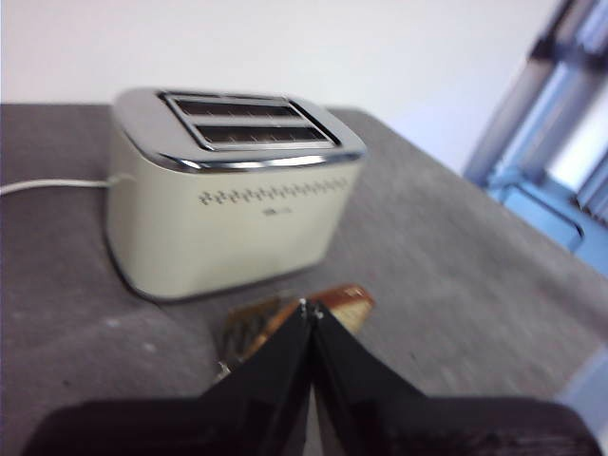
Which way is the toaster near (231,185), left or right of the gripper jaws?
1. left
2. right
1
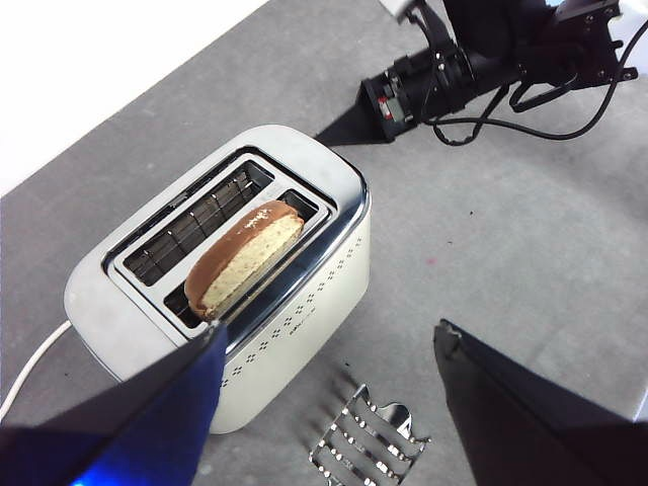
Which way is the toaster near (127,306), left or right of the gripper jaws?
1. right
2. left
2
